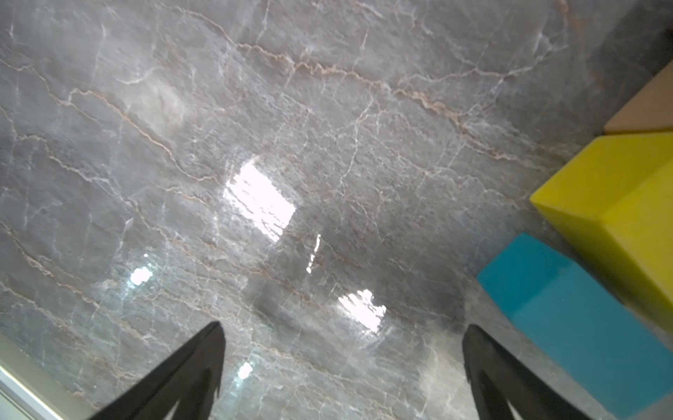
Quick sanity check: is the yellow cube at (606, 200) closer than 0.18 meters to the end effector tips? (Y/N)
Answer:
Y
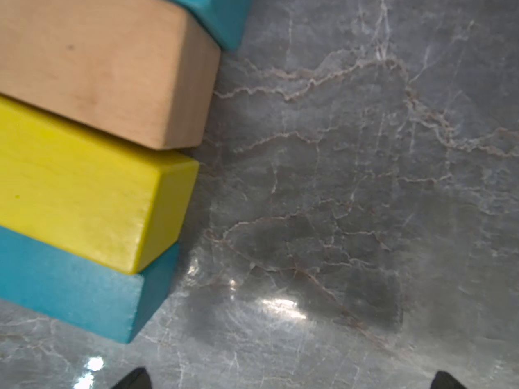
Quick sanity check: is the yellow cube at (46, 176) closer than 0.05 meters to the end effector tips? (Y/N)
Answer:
N
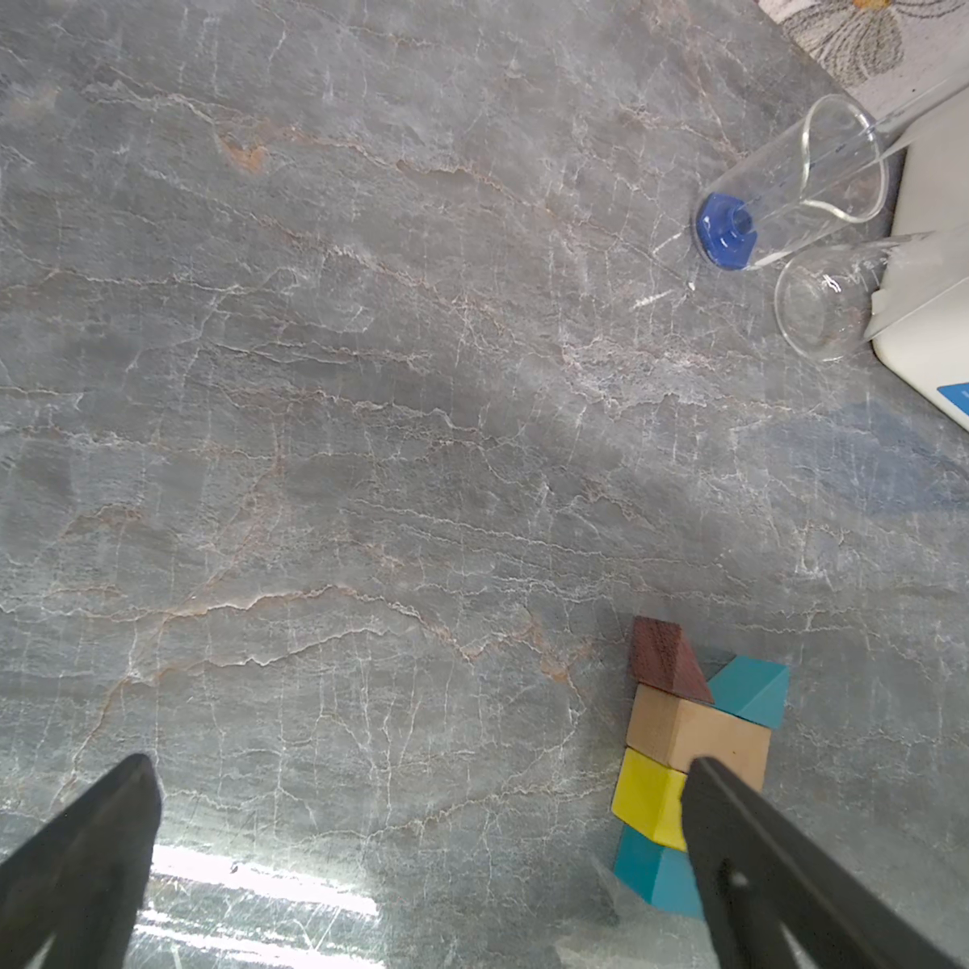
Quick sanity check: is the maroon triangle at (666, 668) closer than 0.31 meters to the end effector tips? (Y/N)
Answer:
Y
